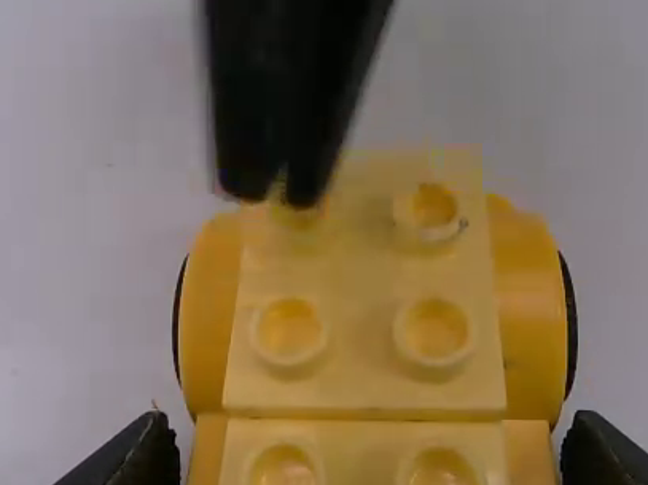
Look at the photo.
- Range to the yellow block car located at (366, 371)?
Options: 4.5 inches | 13.2 inches | 2.6 inches | 7.7 inches
- 2.6 inches
- Is the surface at (402, 91) farther from the camera than the surface at (193, 355)?
Options: No | Yes
- Yes
- What's the distance to the surface at (495, 128) from the camera position?
Options: 2.6 inches | 5.7 inches
- 5.7 inches
